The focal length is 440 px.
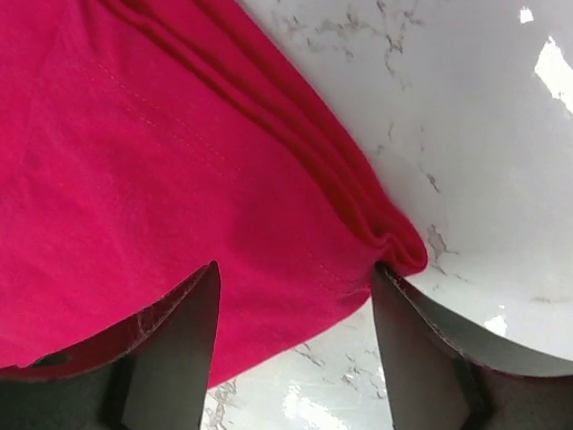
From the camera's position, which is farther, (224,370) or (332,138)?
(224,370)

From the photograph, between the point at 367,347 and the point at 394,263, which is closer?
the point at 394,263

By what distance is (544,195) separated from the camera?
120 mm

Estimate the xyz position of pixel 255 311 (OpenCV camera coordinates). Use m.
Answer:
(-0.012, 0.038, 0.173)

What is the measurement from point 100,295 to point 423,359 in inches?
6.33

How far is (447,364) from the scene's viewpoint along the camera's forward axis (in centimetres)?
7.3

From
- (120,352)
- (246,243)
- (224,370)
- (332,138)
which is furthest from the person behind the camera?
(224,370)

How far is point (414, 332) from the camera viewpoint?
9.4cm

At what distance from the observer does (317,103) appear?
0.13 metres

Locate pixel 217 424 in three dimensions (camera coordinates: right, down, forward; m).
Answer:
(-0.038, 0.116, 0.240)

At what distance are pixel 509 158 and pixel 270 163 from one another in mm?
70

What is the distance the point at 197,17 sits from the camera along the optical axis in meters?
0.12

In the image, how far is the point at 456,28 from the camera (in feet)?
0.35

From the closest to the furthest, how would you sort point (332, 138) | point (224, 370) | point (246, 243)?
point (332, 138), point (246, 243), point (224, 370)

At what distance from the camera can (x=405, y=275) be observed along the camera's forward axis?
14.7cm

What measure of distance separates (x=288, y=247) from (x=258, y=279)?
19 mm

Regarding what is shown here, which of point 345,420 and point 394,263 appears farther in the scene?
point 345,420

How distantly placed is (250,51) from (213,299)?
0.07 m

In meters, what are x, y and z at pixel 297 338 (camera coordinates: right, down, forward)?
(0.005, 0.050, 0.178)

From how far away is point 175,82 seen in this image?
13.4 centimetres

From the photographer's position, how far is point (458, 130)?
0.12m

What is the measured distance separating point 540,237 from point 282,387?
0.434 ft
